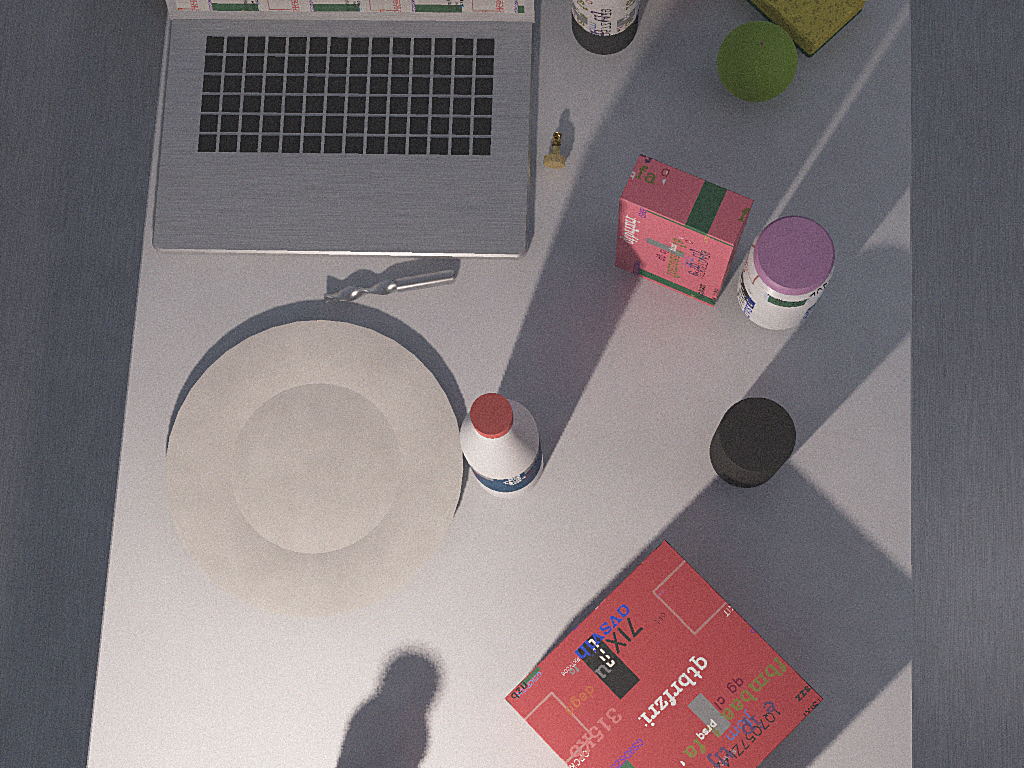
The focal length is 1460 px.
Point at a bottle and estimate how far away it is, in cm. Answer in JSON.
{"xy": [502, 446], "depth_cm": 107.3}
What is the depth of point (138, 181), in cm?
230.5
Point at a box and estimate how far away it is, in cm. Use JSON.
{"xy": [679, 229], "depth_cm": 111.4}
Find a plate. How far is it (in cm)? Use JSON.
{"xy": [314, 468], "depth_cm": 125.6}
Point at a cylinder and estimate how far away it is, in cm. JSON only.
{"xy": [752, 442], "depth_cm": 115.6}
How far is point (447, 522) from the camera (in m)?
1.23
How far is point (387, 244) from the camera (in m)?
1.29
